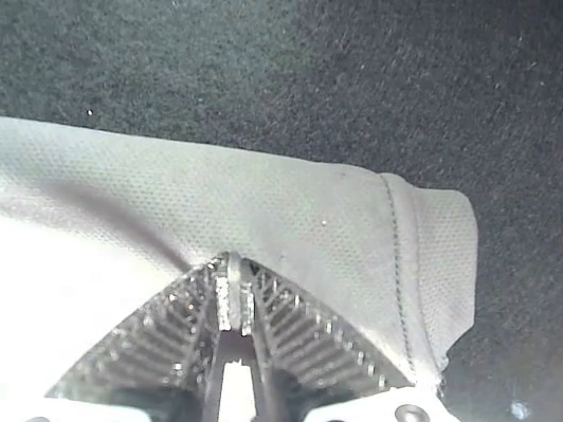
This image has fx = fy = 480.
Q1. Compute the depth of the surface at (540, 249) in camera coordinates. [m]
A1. Roughly 0.181 metres from the viewpoint.

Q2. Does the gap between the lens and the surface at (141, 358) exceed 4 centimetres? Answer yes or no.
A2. Yes

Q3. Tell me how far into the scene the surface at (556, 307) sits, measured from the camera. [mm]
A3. About 183 millimetres.

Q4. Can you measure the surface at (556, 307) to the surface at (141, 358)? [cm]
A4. 15.6 centimetres

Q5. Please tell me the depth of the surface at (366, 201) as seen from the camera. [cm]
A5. 15.1 centimetres or so.

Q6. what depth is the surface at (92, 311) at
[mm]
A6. It's roughly 132 millimetres from the lens.

